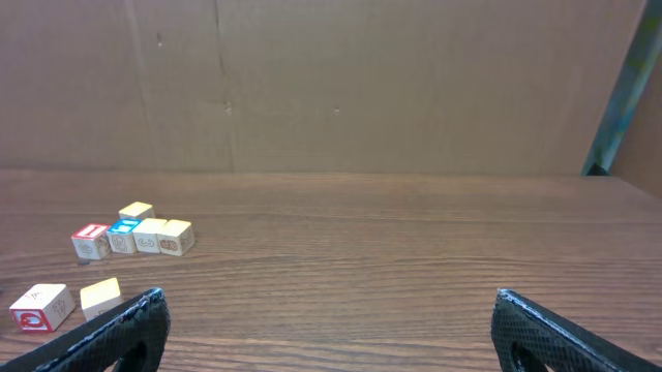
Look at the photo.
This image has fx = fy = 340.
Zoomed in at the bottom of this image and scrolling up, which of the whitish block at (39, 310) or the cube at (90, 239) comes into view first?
The whitish block
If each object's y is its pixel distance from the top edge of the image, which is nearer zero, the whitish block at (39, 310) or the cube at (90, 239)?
The cube
